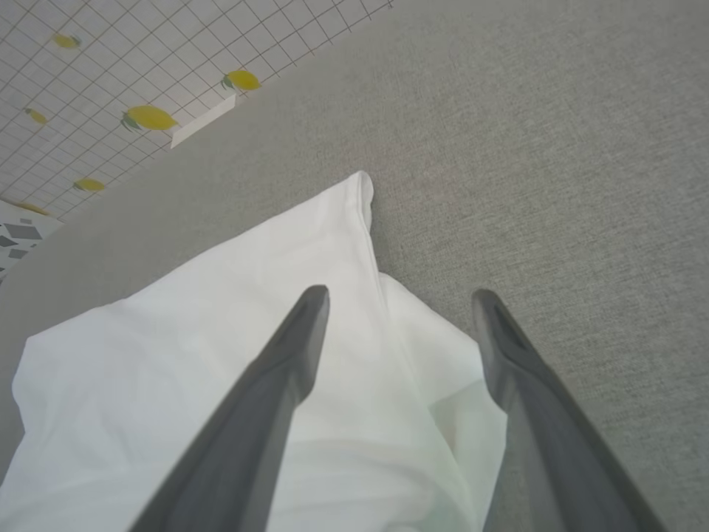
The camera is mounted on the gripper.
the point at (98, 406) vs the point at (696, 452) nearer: The point at (696, 452).
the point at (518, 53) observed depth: 0.213 m.
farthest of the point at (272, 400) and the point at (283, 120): The point at (283, 120).
